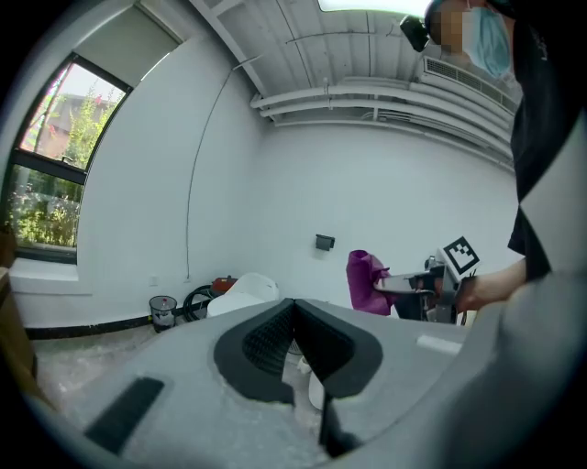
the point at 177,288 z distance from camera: 1.03 meters
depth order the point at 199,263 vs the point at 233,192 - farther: the point at 233,192
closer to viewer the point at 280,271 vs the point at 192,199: the point at 192,199
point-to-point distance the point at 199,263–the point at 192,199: 0.65 meters
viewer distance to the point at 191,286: 1.17 meters
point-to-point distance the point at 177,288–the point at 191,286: 0.16 meters
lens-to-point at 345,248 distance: 1.29 meters
